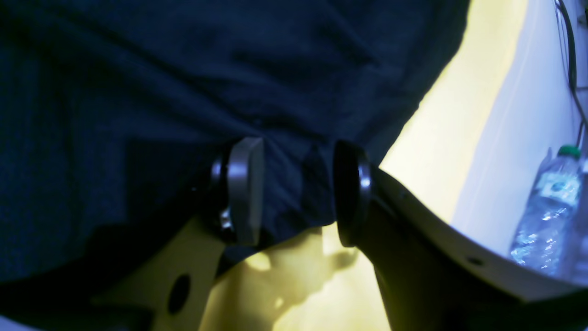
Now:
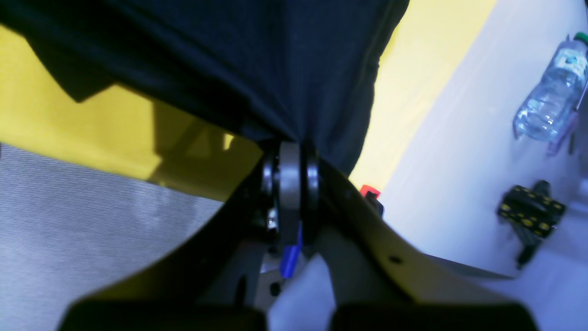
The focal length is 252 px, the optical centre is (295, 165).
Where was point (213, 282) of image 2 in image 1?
on the gripper
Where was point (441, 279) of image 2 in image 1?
on the gripper
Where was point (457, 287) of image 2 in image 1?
on the gripper
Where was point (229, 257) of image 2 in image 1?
on the gripper
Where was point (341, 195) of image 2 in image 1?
on the gripper
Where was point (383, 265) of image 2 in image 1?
on the gripper
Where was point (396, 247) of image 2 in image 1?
on the gripper
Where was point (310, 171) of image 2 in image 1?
moved
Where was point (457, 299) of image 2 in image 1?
on the gripper
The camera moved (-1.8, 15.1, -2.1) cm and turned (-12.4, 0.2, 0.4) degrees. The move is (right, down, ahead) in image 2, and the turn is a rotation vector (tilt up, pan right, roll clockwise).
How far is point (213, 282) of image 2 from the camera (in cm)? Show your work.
Same point in image 1: it moves with the camera, so can't triangulate
Estimated depth ≈ 5.2 cm
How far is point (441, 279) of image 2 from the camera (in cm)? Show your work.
Same point in image 1: it moves with the camera, so can't triangulate
Estimated depth ≈ 5.2 cm
